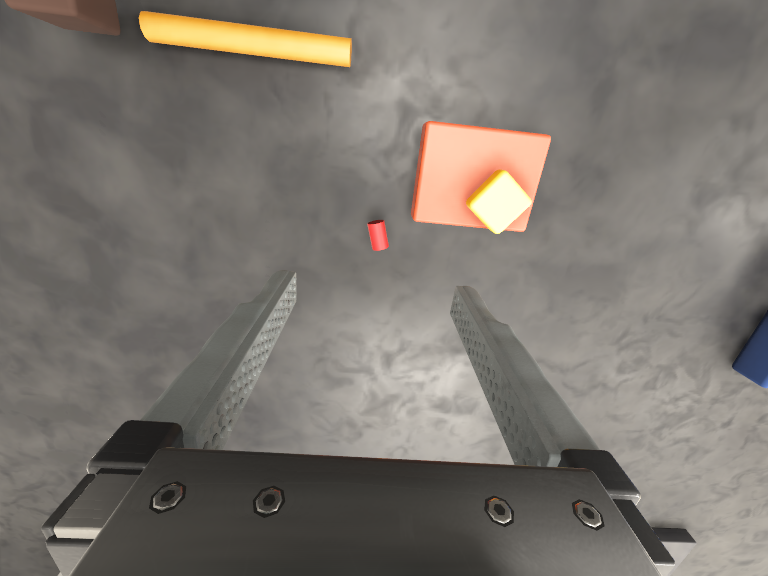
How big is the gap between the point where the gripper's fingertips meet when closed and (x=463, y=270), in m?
0.144

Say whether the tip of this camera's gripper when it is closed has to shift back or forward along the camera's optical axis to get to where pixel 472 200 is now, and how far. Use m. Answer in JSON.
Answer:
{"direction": "forward", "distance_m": 0.061}

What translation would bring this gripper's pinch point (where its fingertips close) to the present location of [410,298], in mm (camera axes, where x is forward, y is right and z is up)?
(131, 29, -7)

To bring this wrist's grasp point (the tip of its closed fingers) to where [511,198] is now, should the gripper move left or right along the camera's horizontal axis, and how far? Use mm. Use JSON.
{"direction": "right", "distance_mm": 94}

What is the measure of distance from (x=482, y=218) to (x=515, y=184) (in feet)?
0.101

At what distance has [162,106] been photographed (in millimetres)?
232

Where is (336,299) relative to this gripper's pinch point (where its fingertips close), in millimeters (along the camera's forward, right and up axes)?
(130, -39, -8)

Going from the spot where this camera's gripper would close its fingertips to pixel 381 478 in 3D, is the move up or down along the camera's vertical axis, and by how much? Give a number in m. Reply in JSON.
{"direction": "down", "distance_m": 0.030}

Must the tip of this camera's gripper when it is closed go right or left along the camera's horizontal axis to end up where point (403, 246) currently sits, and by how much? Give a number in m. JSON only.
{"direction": "right", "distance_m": 0.021}

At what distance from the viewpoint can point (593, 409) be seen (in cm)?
36.1

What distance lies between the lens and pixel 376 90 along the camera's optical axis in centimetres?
23.1

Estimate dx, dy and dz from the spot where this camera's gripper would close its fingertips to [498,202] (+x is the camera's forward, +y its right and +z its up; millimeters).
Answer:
(60, 85, 63)

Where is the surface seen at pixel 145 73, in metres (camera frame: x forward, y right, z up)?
(0.224, -0.165, 0.149)

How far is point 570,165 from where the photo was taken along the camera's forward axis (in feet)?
0.837

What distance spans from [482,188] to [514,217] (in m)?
0.032

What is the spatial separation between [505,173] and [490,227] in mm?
38

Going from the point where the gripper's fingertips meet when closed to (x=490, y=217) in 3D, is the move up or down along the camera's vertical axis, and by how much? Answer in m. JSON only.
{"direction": "up", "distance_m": 0.053}

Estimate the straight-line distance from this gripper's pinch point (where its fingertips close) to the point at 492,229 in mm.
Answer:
118

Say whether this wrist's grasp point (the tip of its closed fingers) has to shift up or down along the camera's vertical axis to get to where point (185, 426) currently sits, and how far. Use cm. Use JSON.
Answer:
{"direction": "down", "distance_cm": 2.9}

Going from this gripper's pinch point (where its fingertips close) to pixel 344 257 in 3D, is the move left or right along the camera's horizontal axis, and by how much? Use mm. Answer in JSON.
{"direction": "left", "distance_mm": 30}
